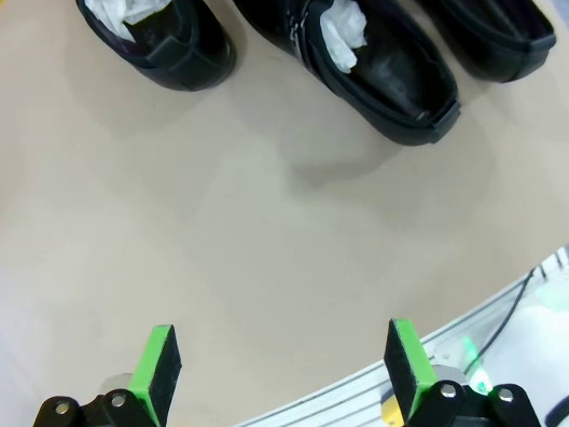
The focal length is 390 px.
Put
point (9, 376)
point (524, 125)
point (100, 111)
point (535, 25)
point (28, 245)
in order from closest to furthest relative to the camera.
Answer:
point (535, 25), point (524, 125), point (100, 111), point (28, 245), point (9, 376)

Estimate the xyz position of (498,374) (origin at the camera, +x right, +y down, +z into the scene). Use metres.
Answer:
(0.281, 0.209, 0.429)

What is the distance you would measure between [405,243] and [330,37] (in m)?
0.19

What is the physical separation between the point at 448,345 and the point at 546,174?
0.943ft

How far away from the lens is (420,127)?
0.801 ft

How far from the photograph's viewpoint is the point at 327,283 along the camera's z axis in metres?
0.36

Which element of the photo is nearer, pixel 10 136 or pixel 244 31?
pixel 244 31

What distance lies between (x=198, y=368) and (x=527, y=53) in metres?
0.43

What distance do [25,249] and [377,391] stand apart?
1.744ft

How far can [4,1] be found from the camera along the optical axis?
1.118ft

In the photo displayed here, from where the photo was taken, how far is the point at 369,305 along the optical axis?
365 millimetres

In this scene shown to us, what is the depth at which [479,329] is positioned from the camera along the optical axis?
1.574 feet

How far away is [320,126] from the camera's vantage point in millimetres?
332

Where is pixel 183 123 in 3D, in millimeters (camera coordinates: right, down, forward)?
(-93, -83, 348)

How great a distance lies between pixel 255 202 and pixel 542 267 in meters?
0.40

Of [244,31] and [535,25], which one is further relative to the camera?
[244,31]

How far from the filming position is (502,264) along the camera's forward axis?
1.104ft

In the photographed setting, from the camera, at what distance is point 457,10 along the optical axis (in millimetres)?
223

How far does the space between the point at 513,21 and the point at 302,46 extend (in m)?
0.15

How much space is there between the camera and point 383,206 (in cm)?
34.1

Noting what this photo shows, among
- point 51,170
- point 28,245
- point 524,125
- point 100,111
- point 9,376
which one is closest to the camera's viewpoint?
point 524,125

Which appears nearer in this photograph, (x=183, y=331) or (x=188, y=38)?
(x=188, y=38)

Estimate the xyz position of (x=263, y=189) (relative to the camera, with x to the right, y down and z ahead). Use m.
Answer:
(-0.019, -0.022, 0.352)
